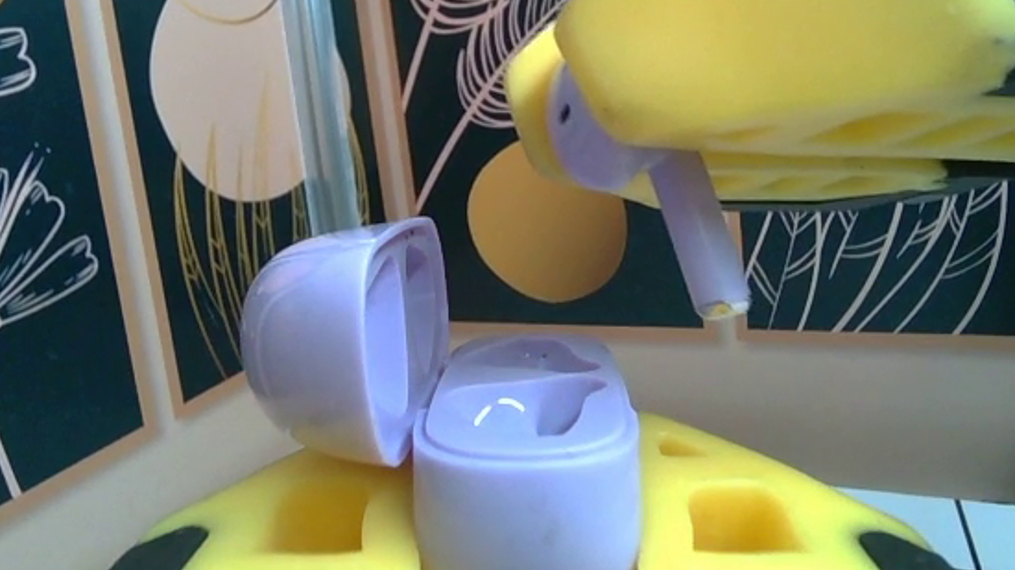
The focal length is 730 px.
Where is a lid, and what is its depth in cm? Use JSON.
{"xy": [347, 308], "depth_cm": 6.6}
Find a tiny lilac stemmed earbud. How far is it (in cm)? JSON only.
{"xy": [602, 165], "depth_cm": 8.0}
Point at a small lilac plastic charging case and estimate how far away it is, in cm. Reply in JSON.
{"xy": [519, 432], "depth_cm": 6.4}
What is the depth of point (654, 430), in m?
0.081
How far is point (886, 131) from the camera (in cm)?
7.6
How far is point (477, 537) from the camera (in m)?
0.059
